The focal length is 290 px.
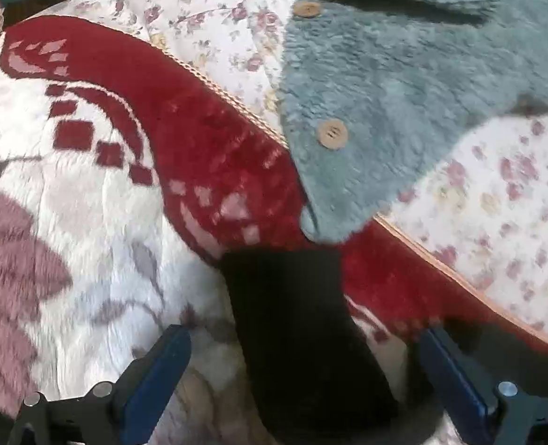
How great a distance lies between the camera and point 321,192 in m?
0.250

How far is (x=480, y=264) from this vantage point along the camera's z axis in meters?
0.282

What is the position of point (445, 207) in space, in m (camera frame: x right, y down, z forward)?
(0.183, -0.019, 0.272)

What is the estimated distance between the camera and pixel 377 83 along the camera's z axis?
22.1 centimetres

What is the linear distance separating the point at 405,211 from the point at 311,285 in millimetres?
127

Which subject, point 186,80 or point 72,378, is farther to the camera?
point 186,80

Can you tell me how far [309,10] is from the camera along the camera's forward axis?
220 millimetres

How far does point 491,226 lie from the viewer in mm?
270

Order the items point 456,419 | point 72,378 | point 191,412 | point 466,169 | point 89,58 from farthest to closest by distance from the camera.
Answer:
point 466,169 > point 89,58 > point 191,412 > point 72,378 > point 456,419

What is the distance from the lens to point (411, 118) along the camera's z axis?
221mm

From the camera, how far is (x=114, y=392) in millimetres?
64

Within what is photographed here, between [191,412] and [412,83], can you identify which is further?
[412,83]

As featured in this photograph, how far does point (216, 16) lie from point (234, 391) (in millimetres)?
346

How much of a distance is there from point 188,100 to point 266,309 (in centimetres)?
19.6

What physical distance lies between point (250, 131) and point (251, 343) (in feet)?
0.595

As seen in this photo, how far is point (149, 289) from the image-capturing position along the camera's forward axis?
0.194 m

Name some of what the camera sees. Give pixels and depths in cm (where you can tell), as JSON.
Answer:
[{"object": "black pants", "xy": [303, 333]}, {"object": "small-flowered sheet", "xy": [543, 211], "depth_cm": 25.6}]

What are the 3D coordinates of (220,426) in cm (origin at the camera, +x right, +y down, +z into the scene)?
(-4.0, 13.6, 15.9)
